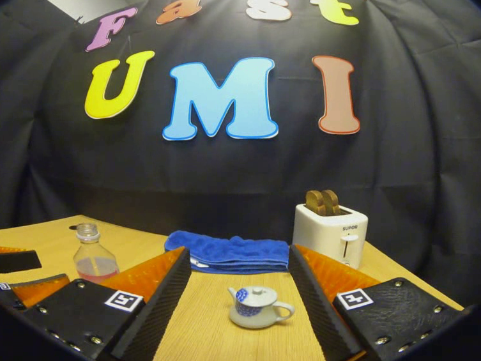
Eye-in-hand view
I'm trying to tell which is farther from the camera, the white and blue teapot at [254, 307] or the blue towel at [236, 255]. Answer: blue towel
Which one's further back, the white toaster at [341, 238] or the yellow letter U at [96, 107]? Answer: yellow letter U
